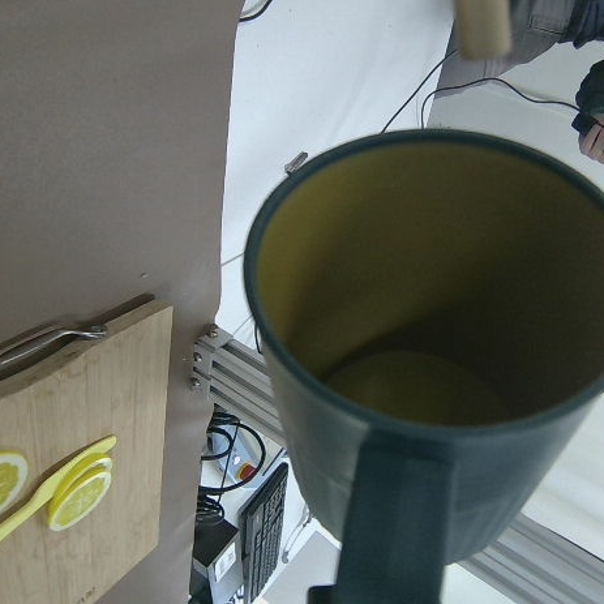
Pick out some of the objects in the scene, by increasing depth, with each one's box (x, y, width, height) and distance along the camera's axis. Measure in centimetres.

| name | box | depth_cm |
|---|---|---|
| lemon slice | [48, 467, 64, 64] | 48.7 |
| lemon slice | [48, 453, 65, 60] | 49.3 |
| black box | [189, 521, 54, 83] | 105.3 |
| black keyboard | [240, 463, 48, 140] | 125.7 |

